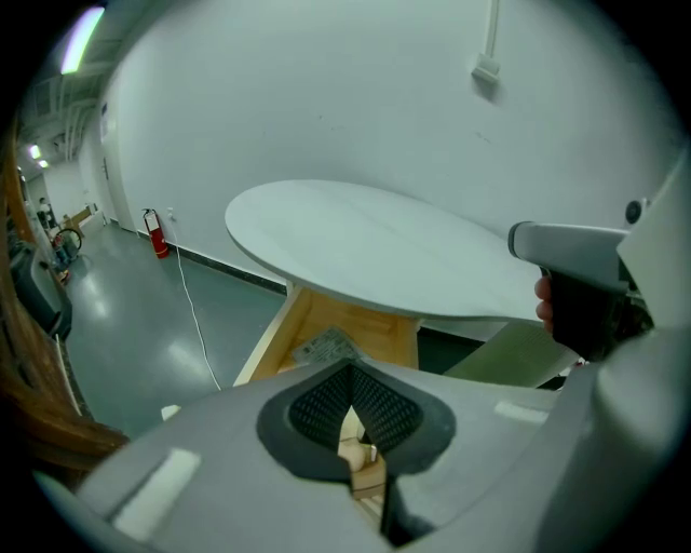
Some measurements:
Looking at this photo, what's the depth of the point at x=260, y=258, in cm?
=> approx. 12.6 cm
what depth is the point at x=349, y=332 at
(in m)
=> approx. 0.346 m
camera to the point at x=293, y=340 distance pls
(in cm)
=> approx. 31.3 cm
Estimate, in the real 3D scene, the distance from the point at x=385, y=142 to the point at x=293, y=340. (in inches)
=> approx. 26.0 in
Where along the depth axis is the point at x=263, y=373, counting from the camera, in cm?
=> approx. 20.0 cm
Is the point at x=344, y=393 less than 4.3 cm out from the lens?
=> no
